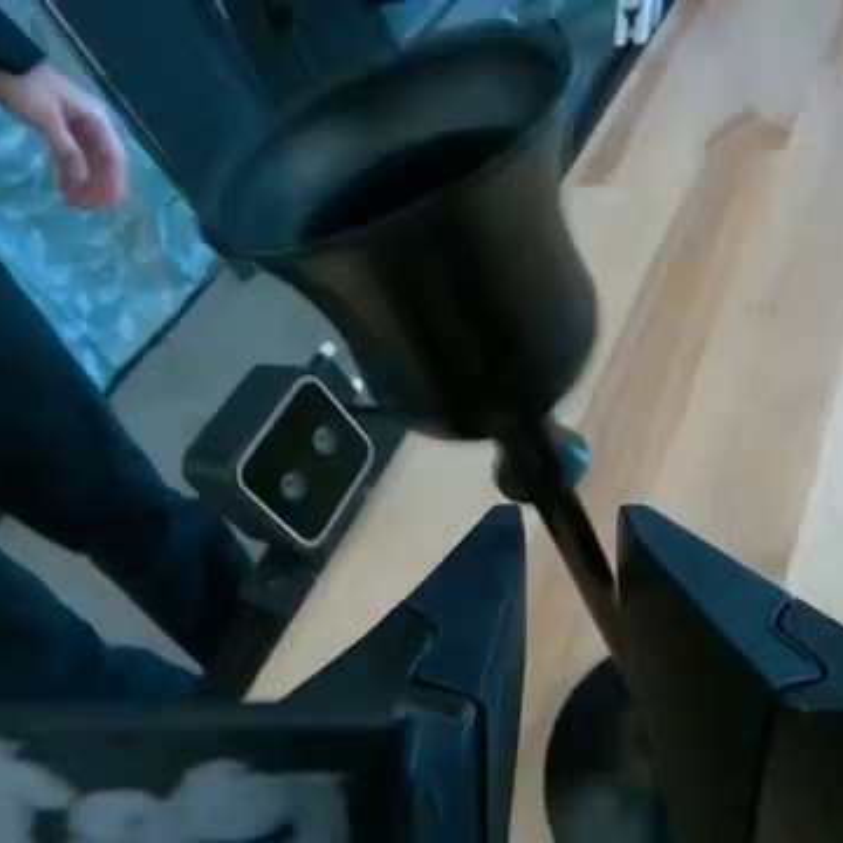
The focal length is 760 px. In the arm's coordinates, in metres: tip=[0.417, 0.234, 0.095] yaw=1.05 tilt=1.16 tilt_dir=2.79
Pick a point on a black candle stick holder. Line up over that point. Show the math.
Black candle stick holder: at (413, 235)
Where the gripper would land: (587, 549)
Gap right in the picture ≈ 0.008 m, after correcting for the viewing angle (in raw pixels, the point is left of the landing spot)
Gap up in the picture ≈ -0.020 m, after correcting for the viewing angle (in raw pixels, the point is above the landing spot)
Picture right, in the arm's axes = (cos(yaw), sin(yaw)) = (cos(1.05), sin(1.05)) = (0.498, 0.867)
Picture up, in the arm's axes = (-sin(yaw), cos(yaw)) = (-0.867, 0.498)
Move = gap right · picture right + gap up · picture up = 0.008 · (0.498, 0.867) + (-0.020) · (-0.867, 0.498) = (0.021, -0.003) m
New position = tip + move = (0.417, 0.234) + (0.021, -0.003) = (0.438, 0.231) m
Distance to move = √(0.021² + (-0.003)²) = 0.021 m
Lined up already (within 0.02 m)? 0.021 ≥ 0.02, so no
